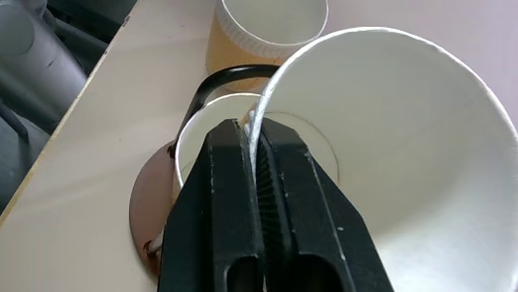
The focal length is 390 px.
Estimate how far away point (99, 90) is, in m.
0.282
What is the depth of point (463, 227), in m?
0.097
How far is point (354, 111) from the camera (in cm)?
13.0
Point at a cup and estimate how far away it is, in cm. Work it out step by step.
Position in the image: (271, 10)
Edge pixels: (214, 16), (325, 0)
Span in the image = √((325 - 214)² + (16 - 0)²) = 112 px
Physical span ≈ 7.3 cm
Depth = focal length × physical span / span in the image = 390 × 7.3 / 112 = 25.4 cm
